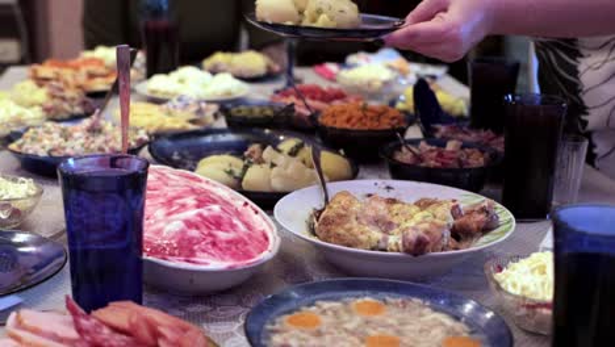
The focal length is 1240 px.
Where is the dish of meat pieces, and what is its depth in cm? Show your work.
Position in the image: (402, 224)
Endpoints: (313, 222), (498, 224)
Apparent span = sqrt((498 - 313)^2 + (224 - 222)^2) = 185 px
True span ≈ 18.7 cm
Depth = focal length * true span / apparent span = 1240 * 18.7 / 185 = 125.3 cm
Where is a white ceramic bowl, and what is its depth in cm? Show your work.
Position in the image: (379, 259)
Endpoints: (273, 214), (505, 238)
Apparent span = sqrt((505 - 273)^2 + (238 - 214)^2) = 233 px
True span ≈ 23.3 cm
Depth = focal length * true span / apparent span = 1240 * 23.3 / 233 = 124.0 cm
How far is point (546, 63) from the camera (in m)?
1.809
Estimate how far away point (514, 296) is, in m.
1.131
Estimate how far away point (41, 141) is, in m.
1.608
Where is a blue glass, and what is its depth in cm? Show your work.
Position in the image: (104, 226)
Endpoints: (103, 155), (105, 305)
Apparent span = sqrt((105 - 103)^2 + (305 - 155)^2) = 150 px
True span ≈ 13.5 cm
Depth = focal length * true span / apparent span = 1240 * 13.5 / 150 = 111.6 cm
